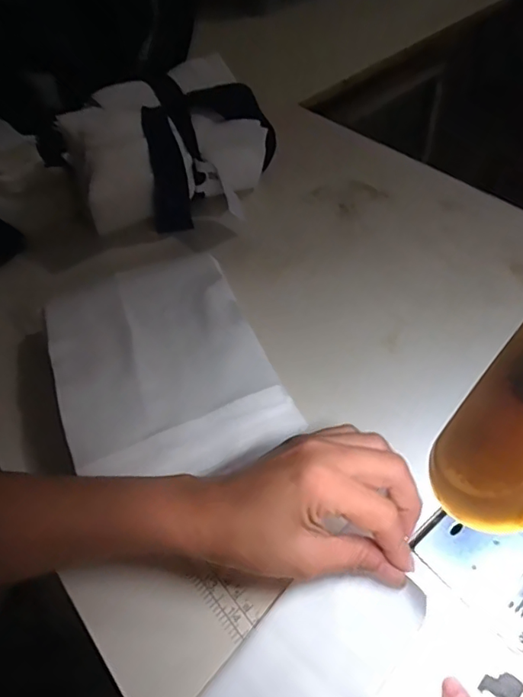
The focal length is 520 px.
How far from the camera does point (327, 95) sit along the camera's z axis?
2.731ft

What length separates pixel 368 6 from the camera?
1.132 m

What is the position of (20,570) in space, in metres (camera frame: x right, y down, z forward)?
(-0.141, 0.130, 0.303)

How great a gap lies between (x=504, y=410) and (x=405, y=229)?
43.4 centimetres

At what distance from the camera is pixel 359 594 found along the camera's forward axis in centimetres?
30.7

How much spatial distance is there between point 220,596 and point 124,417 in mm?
133

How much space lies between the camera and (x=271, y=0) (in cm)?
108.6

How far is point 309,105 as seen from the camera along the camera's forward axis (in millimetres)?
816

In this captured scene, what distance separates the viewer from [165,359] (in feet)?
1.295

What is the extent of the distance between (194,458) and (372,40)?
1079mm

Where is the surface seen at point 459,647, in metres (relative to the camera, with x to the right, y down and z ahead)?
(0.114, 0.172, 0.297)

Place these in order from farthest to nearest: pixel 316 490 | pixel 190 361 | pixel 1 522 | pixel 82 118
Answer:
1. pixel 82 118
2. pixel 190 361
3. pixel 1 522
4. pixel 316 490

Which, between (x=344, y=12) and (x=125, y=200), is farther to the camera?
(x=344, y=12)

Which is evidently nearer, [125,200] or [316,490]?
[316,490]

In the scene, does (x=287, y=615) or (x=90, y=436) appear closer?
(x=287, y=615)

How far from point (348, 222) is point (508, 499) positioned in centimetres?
47.2

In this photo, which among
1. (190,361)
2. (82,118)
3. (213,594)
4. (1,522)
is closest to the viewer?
(1,522)

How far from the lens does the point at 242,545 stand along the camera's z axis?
0.275m

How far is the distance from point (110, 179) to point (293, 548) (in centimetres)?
38.8

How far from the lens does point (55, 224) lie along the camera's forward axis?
0.577m

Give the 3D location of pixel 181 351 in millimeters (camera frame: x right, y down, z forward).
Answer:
(-62, 3, 399)

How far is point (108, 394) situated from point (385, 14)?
114.4 cm

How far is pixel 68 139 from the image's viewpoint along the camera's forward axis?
513 millimetres
